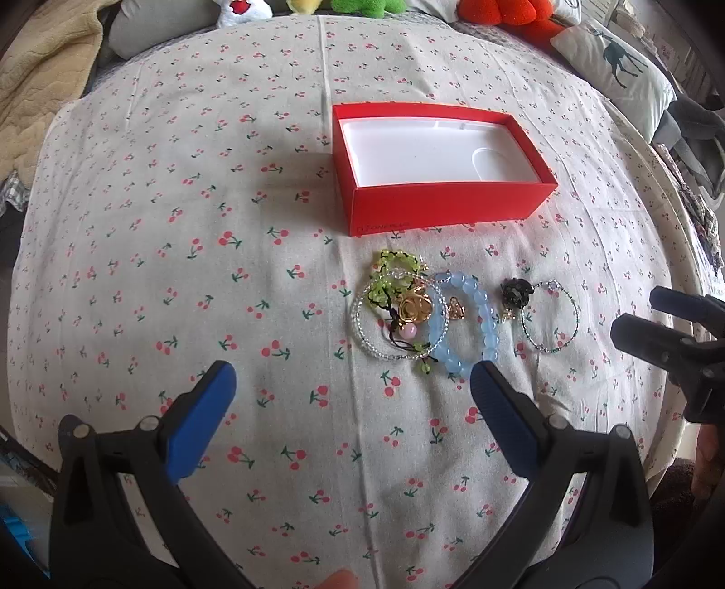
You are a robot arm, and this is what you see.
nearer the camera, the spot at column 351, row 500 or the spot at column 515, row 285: spot at column 351, row 500
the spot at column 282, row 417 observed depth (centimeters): 16
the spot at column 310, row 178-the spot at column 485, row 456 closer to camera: spot at column 485, row 456
